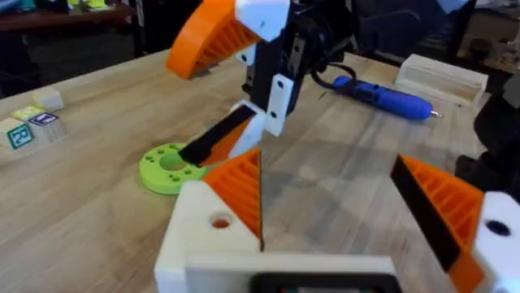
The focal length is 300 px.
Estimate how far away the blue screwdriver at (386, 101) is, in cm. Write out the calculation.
True size ≈ 4.1 cm
Endpoints: (385, 109), (390, 90)
Size in pixels = √((390 − 385)² + (109 − 90)²) = 20 px
Distance = focal length × true size / size in pixels = 300 × 4.1 / 20 = 61.5 cm
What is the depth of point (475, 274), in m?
0.099
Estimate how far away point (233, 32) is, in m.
0.191
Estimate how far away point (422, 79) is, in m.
0.735
